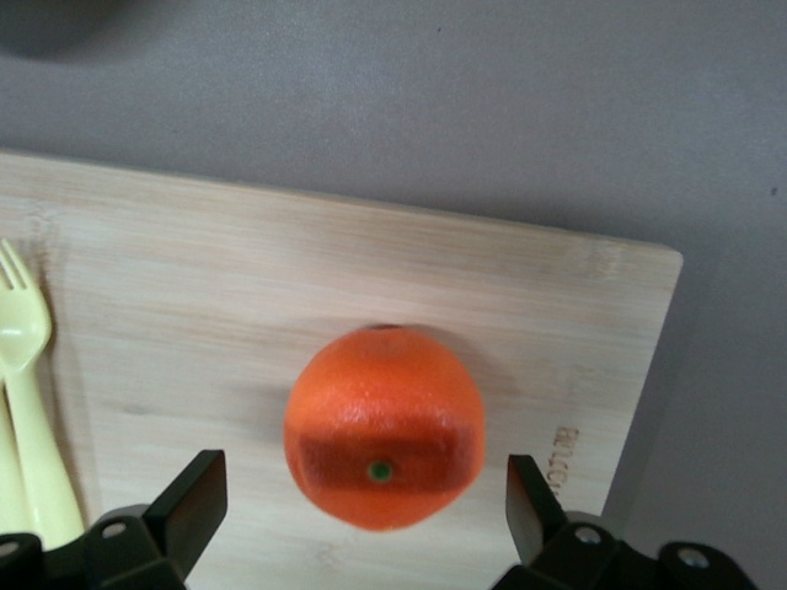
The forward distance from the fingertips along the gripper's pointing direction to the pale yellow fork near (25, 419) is 5.0 centimetres.
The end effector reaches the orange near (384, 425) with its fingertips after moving 0.6 centimetres to the right, 2.2 centimetres up and 0.6 centimetres back.
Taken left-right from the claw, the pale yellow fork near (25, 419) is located 15.8 centimetres to the left.
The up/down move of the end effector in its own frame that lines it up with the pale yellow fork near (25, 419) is 0.4 centimetres up.
